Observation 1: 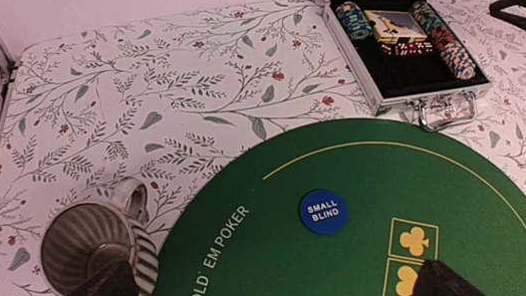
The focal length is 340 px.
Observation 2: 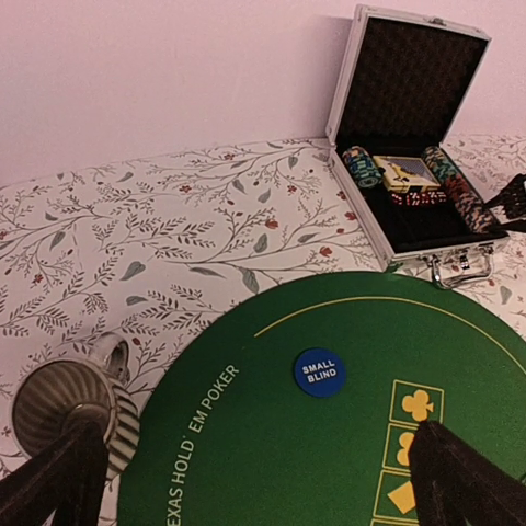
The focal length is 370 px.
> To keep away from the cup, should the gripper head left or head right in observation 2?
right
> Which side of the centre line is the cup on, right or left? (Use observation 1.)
left
